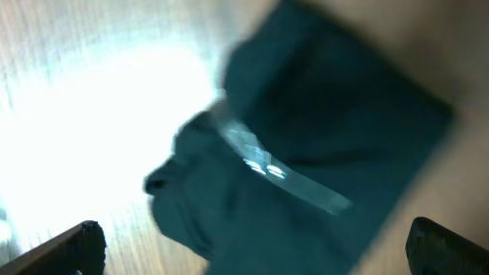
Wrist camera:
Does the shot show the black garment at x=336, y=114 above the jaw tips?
Yes.
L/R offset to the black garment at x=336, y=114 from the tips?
Right: 0.054 meters.
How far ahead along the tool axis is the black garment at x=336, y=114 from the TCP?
0.105 meters.
